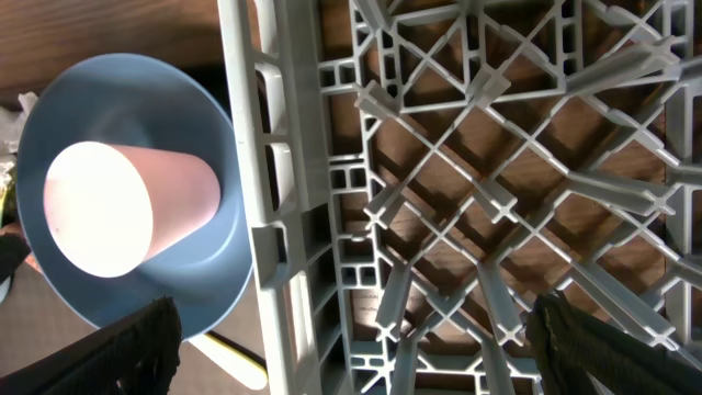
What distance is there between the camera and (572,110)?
21.0 centimetres

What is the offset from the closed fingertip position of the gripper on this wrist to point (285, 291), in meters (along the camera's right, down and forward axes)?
(-0.032, 0.014, 0.088)

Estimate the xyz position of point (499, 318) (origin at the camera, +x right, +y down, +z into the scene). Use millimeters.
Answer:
(67, 54, 155)

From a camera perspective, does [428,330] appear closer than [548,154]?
No

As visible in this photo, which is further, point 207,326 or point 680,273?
point 207,326

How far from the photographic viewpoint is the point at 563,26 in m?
0.193

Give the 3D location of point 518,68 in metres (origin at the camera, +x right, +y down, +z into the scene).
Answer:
(0.101, -0.075, 0.209)

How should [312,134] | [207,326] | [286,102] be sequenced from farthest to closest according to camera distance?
[207,326], [312,134], [286,102]

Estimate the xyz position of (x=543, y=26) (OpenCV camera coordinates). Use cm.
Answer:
(11.1, -9.5, 19.9)

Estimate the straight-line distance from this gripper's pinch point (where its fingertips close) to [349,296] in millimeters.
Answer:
169

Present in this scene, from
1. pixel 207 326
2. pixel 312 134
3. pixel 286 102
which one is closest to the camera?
pixel 286 102

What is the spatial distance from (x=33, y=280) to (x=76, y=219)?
0.211 m

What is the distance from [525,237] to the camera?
0.677ft

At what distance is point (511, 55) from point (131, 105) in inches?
10.55

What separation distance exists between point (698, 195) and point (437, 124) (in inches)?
5.74

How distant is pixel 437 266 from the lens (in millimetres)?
245

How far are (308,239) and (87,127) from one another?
198 mm

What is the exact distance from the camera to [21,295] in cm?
34.8

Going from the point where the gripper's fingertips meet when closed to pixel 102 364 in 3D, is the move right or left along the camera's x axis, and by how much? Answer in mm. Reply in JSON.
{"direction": "left", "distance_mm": 48}

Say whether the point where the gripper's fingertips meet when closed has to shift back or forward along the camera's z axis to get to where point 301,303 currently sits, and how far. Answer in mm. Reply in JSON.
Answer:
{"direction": "forward", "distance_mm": 107}

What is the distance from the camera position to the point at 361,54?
222 mm

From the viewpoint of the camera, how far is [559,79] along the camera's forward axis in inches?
7.73

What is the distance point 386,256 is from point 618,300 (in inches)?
4.87

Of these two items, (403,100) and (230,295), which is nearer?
(403,100)

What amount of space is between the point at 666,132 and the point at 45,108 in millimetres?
392

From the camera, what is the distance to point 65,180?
7.88 inches

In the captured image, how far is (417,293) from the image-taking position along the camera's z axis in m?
0.251
